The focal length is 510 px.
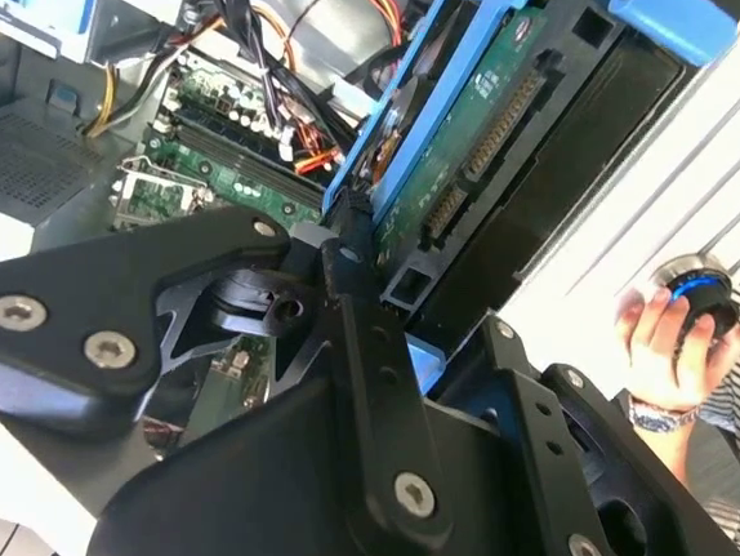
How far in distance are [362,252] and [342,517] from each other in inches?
2.87

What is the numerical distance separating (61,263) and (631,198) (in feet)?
1.529

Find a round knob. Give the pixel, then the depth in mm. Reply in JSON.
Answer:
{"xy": [698, 288], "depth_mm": 454}

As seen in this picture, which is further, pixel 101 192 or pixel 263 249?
pixel 101 192

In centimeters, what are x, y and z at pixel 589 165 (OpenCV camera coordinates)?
(4.5, -2.3, 10.6)

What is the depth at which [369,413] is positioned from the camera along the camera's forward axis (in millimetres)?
72

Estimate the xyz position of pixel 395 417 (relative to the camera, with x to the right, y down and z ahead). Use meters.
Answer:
(0.004, 0.020, 0.073)

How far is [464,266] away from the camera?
0.120 metres

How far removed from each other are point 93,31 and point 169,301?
21.5 cm

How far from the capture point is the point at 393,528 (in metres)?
0.058

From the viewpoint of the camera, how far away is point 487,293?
122 mm

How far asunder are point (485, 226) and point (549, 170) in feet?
0.058

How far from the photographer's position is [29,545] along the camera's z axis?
1.258m

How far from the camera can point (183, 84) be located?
1.249 ft

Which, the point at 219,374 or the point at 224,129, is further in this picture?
the point at 219,374

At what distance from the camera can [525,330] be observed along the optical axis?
521mm

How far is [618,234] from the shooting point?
464 mm

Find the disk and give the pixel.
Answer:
[468, 132]

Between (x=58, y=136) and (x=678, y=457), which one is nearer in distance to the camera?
(x=58, y=136)
